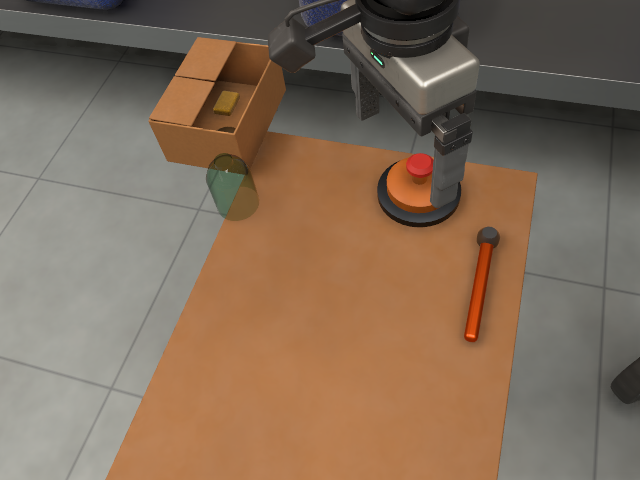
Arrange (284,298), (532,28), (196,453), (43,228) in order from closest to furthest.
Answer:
(196,453)
(284,298)
(532,28)
(43,228)

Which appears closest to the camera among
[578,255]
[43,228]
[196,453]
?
[196,453]

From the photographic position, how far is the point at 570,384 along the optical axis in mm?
1469

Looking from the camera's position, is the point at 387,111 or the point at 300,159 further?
the point at 387,111

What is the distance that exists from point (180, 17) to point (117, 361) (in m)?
0.958

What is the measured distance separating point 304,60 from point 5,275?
171.7 cm

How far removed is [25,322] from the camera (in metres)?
1.719

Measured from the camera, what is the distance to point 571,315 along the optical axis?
1568 mm

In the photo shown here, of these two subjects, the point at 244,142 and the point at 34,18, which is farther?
the point at 34,18

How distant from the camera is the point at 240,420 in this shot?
0.666 meters

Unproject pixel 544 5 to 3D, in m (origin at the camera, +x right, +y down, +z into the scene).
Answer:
(0.573, -0.599, 1.527)

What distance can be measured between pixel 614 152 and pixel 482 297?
1.392 m

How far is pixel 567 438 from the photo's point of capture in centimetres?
140.1

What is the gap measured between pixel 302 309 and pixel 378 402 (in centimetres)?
14.7

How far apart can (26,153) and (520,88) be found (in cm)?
165.0

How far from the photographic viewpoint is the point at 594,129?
190.6 cm

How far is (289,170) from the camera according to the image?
860 millimetres

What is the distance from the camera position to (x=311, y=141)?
0.887 m

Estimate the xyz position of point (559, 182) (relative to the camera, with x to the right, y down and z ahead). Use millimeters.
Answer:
(724, -174, 1806)

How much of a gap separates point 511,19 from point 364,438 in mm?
1239

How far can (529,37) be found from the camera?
4.810 ft

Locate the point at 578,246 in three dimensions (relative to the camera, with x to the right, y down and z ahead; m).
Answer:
(0.726, 0.018, 1.679)
